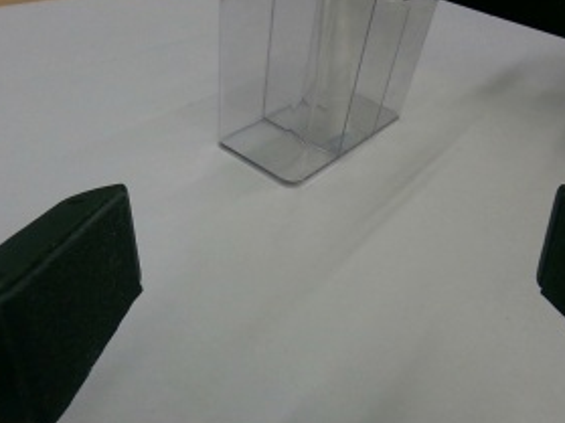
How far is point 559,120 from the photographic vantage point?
34.3 centimetres

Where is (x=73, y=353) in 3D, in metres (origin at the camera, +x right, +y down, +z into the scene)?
(-0.034, 0.023, 0.073)

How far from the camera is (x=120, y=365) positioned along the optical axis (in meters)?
0.154

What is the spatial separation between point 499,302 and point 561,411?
0.050 m

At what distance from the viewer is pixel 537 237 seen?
227 mm

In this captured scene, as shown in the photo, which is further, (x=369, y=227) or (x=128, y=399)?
(x=369, y=227)

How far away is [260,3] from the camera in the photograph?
0.638 ft

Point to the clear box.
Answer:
(323, 65)

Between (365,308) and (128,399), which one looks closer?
(128,399)

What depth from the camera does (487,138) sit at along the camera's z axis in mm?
307

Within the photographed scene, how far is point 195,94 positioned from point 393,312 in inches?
8.26

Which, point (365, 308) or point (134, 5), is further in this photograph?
point (134, 5)

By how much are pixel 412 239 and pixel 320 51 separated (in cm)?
10.0

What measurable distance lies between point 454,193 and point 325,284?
11.1 centimetres

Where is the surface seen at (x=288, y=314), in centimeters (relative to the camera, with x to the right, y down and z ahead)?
(0.3, 4.1, 17.6)

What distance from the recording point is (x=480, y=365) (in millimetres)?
164

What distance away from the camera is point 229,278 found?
0.617ft

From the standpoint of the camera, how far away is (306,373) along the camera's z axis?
156mm
